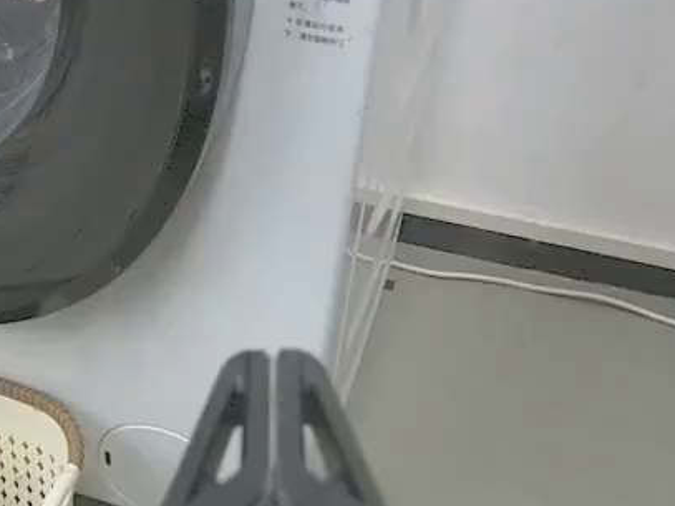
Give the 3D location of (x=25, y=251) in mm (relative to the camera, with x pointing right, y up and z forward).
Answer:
(-182, 2, 462)

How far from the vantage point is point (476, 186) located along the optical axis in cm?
101.5

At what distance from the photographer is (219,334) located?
518mm

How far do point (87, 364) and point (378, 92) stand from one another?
0.287 m

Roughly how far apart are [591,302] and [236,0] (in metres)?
0.759

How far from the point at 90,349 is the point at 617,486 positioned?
0.520m

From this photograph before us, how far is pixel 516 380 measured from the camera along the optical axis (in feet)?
2.945

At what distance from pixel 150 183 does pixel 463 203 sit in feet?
2.173

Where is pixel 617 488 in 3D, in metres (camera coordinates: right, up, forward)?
(0.265, -0.224, 0.786)

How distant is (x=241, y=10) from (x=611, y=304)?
759mm

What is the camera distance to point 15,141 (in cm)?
43.6

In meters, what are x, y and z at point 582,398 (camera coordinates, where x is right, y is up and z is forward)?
(0.259, -0.156, 0.886)

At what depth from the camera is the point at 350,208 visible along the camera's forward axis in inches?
17.78

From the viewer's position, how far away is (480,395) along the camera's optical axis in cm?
87.3

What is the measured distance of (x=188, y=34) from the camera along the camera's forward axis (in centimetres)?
37.1

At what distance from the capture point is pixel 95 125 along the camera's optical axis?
41.1cm

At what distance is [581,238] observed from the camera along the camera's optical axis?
1.009m
